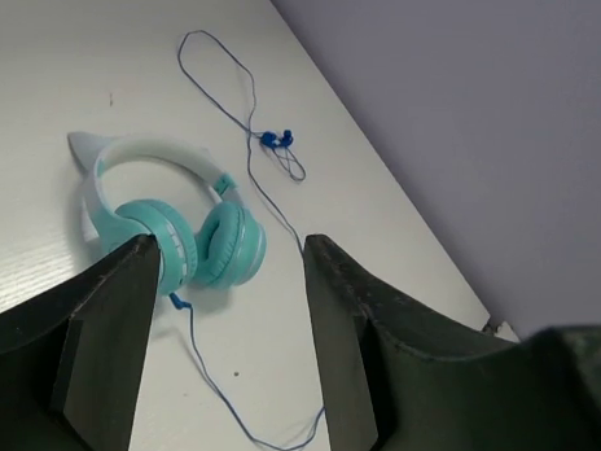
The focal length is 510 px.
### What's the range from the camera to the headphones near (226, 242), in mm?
Maybe 475 mm.

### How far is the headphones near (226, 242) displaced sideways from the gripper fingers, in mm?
Best guess: 15 mm to the left.

